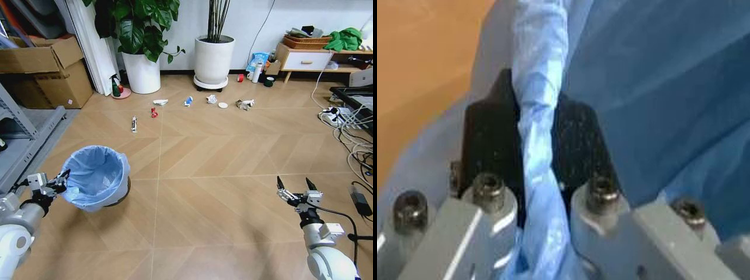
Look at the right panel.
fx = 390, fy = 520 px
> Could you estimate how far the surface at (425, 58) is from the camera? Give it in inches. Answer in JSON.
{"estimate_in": 26.8}
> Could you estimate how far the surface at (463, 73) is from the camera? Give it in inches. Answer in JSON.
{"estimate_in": 27.0}
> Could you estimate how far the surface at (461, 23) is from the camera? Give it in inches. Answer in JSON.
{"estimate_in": 30.3}
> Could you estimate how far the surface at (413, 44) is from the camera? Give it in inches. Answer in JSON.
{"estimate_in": 27.1}
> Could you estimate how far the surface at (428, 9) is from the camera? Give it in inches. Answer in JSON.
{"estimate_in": 29.9}
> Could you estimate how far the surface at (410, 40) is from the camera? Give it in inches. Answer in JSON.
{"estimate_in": 27.3}
